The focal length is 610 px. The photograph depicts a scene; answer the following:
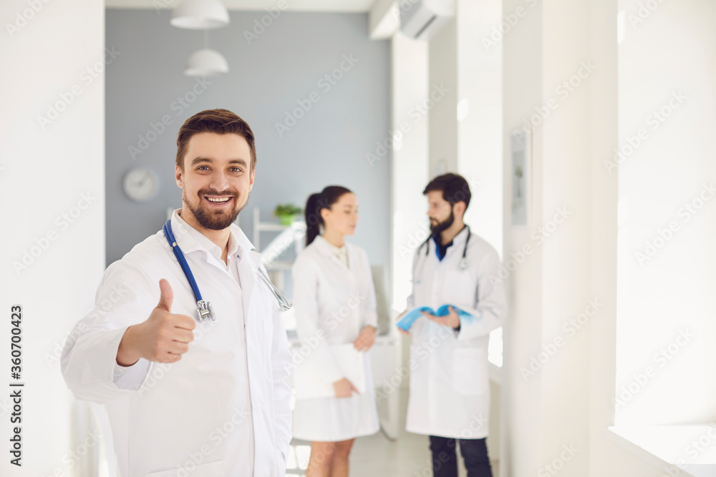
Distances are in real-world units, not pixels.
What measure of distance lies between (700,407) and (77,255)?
243 centimetres

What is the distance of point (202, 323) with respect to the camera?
1.35 meters

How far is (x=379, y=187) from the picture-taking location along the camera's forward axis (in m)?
6.48

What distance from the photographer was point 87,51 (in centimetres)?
235

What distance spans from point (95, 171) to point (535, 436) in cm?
215

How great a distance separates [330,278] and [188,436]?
1651 millimetres

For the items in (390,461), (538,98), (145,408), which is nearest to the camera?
(145,408)

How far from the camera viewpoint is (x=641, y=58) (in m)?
2.30

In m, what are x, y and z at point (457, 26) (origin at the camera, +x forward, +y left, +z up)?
(4.15, -0.68, 1.44)

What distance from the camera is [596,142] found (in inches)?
100

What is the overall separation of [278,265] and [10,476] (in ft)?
13.7

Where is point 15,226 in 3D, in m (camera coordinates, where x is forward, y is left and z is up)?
(1.96, 1.10, 0.04)

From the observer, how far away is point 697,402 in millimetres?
2328

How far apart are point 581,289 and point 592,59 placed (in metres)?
0.97

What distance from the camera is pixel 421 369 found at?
2996mm

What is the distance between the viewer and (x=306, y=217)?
10.2 ft

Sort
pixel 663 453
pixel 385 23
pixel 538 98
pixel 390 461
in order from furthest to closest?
pixel 385 23 → pixel 390 461 → pixel 538 98 → pixel 663 453

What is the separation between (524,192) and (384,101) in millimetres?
3941

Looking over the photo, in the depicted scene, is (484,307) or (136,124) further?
(136,124)

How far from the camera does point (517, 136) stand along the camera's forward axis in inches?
112

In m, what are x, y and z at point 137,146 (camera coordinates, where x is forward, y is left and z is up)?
(6.21, 2.24, 0.94)

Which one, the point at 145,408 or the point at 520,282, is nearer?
the point at 145,408

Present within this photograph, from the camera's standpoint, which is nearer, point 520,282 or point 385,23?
point 520,282
